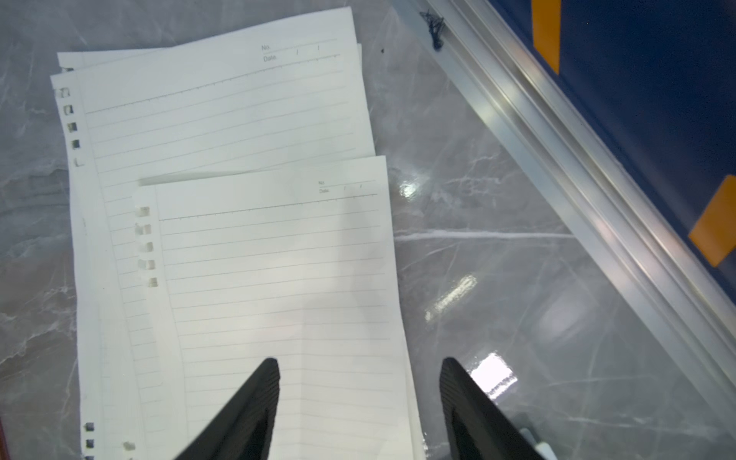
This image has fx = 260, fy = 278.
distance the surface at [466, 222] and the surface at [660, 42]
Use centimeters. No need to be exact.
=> It comes to 11 centimeters.
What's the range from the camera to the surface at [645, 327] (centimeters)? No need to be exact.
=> The depth is 14 centimeters.
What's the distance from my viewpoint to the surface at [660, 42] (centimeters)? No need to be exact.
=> Close to 12 centimeters.
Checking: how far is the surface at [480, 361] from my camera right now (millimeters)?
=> Roughly 148 millimeters.
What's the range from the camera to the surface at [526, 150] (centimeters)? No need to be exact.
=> It's roughly 15 centimeters from the lens.
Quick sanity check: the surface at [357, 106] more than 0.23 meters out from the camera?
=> no
